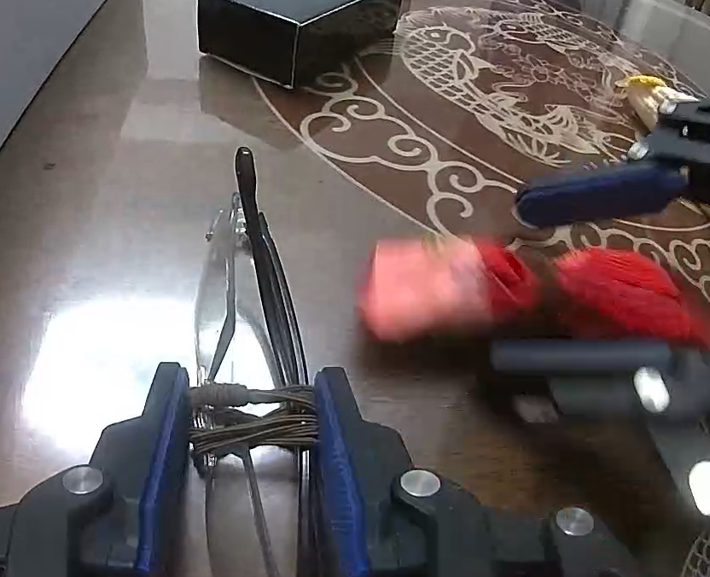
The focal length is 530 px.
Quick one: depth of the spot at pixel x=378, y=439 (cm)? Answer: Maybe 9.4 centimeters.
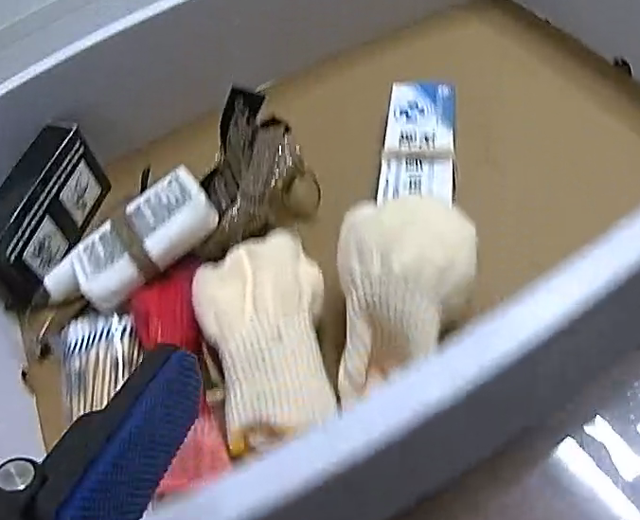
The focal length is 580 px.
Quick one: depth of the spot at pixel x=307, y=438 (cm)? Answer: Maybe 17.5 centimeters.
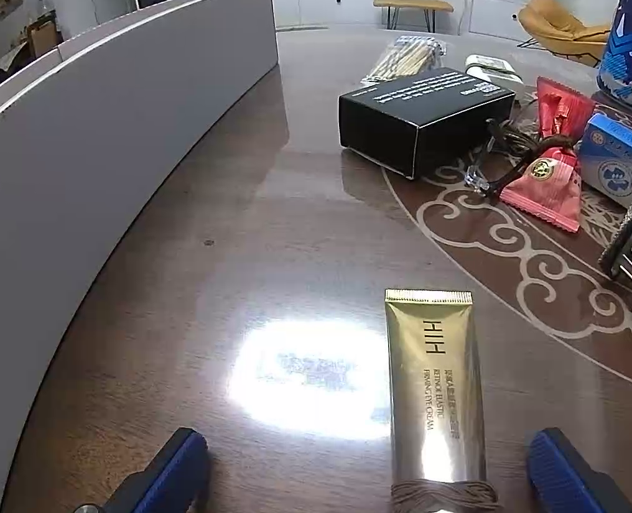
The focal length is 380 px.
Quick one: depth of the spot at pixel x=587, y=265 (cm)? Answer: Maybe 14.5 centimeters.
